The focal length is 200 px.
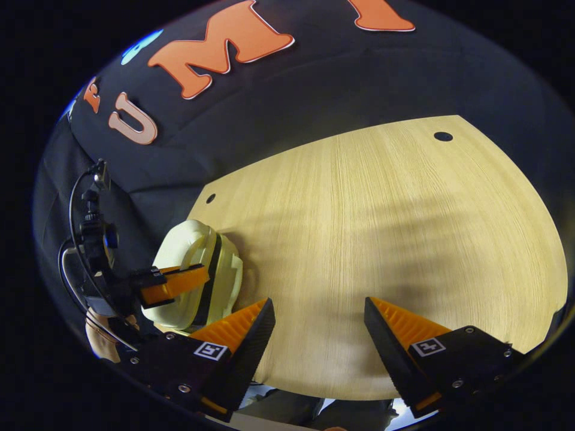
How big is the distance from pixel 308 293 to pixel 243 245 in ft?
0.79

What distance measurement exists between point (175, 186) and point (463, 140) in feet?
3.78

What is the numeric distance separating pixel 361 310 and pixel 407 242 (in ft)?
0.53

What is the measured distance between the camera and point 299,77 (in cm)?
37.5

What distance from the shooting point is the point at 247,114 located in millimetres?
504

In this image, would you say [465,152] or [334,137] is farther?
[334,137]

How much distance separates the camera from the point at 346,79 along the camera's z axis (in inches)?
14.36

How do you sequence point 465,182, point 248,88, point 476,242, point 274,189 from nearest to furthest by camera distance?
point 476,242
point 465,182
point 248,88
point 274,189

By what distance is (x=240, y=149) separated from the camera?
65.4 centimetres

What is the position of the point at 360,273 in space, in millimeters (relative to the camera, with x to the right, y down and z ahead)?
(126, 117, 308)

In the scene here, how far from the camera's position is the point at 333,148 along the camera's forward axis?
0.57 m

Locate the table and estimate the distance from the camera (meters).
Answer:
[408,228], 0.309 meters

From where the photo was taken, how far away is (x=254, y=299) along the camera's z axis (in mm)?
377

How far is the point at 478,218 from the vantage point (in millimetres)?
231

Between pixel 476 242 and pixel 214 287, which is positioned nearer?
pixel 476 242

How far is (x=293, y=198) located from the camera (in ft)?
1.68

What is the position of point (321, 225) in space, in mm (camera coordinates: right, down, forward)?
(75, 25, 417)

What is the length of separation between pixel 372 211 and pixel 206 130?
586 mm
